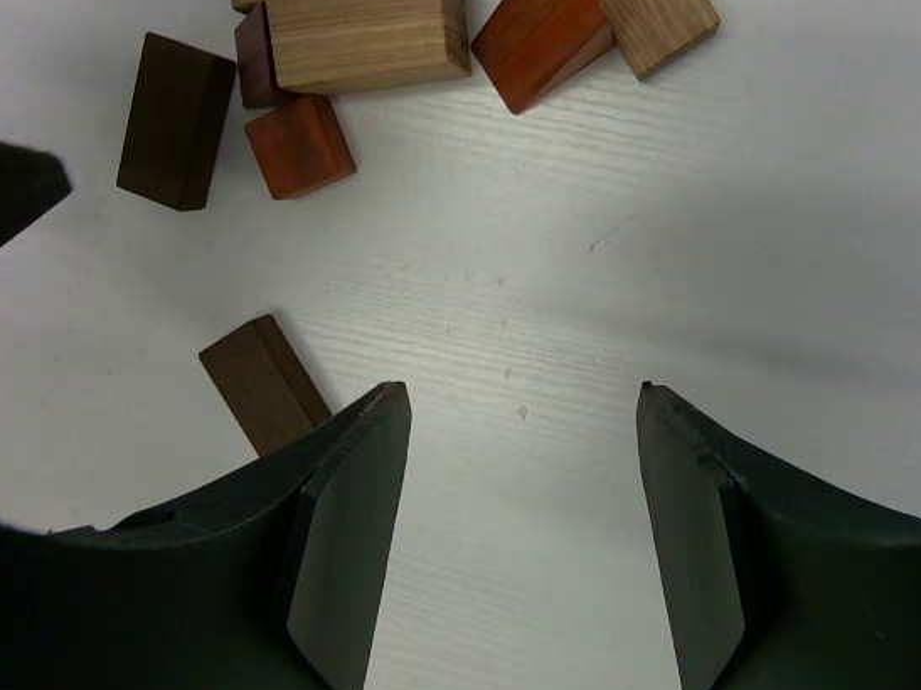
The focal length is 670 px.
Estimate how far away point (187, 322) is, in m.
0.275
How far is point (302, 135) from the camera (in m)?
0.237
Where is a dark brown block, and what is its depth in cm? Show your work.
Location: (179, 106)
Edge pixels: (159, 202), (191, 47)
Span in the image = √((191 - 159)² + (202 - 47)²) = 158 px
Actual span ≈ 5.9 cm
Distance = focal length × actual span / span in the image = 670 × 5.9 / 158 = 25.0 cm
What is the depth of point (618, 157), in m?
0.232
